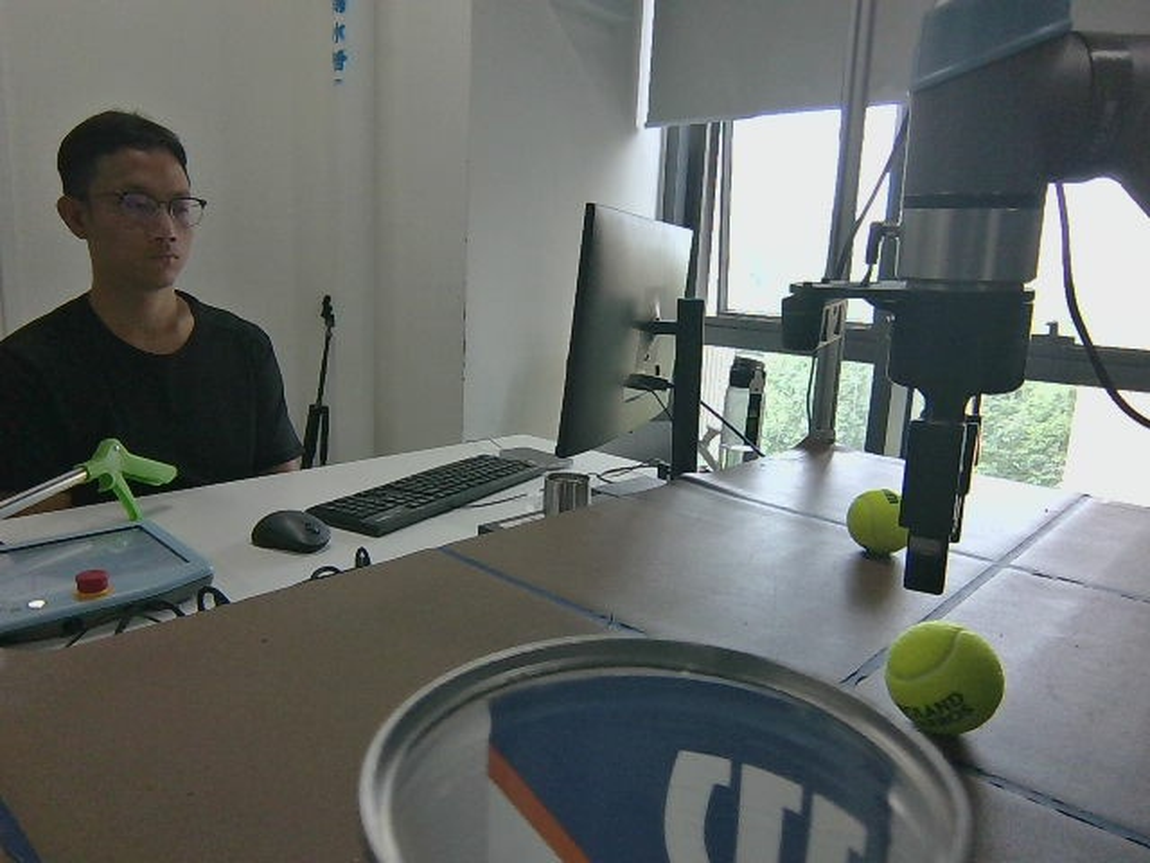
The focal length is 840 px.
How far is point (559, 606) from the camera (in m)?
0.68
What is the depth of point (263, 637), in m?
0.60
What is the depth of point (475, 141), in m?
2.31
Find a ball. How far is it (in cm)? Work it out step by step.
Location: (944, 673)
Edge pixels: (907, 714), (983, 638)
Span in the image = √((983 - 907)² + (714 - 638)²) = 107 px
Real span ≈ 6.5 cm
Depth = focal length × real span / span in the image = 840 × 6.5 / 107 = 51.0 cm
